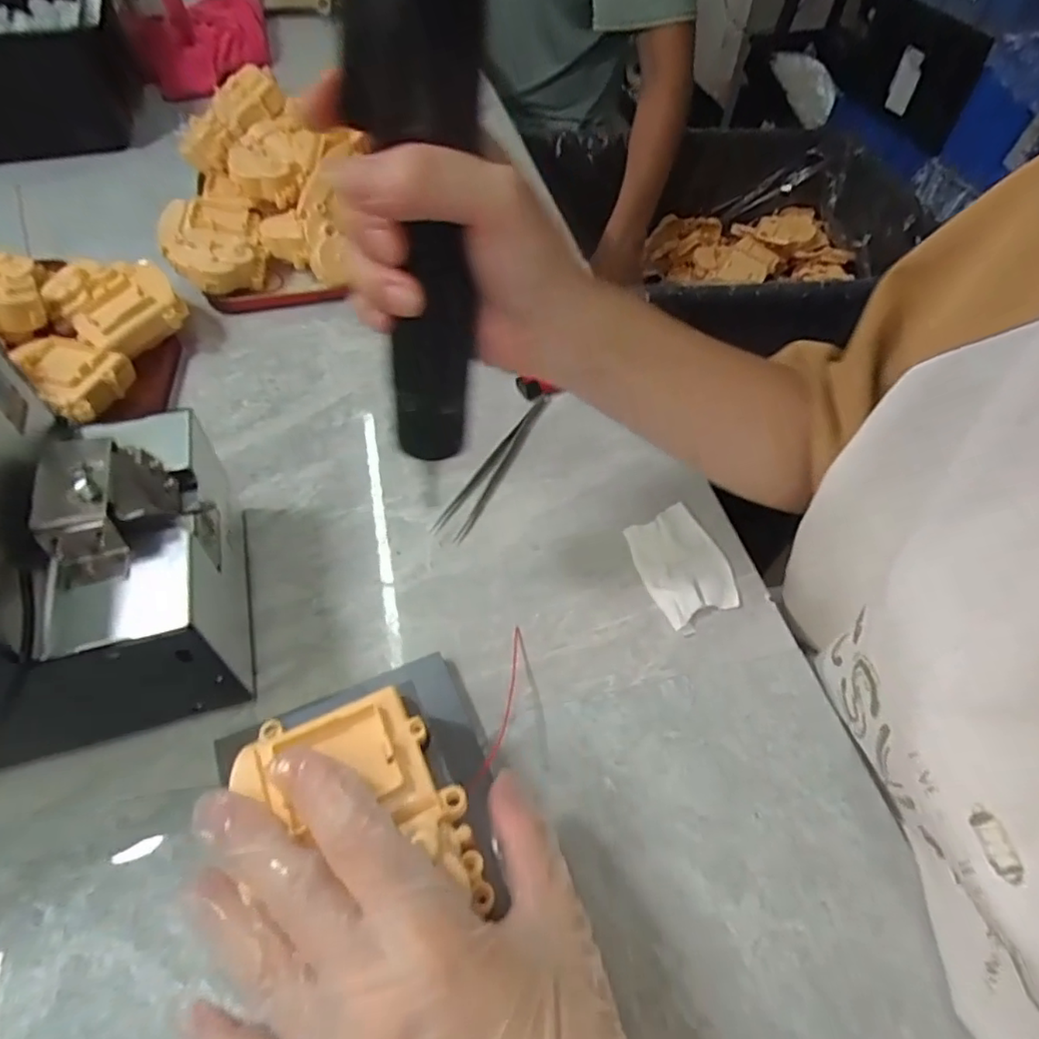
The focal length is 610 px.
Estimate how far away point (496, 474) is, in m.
0.381
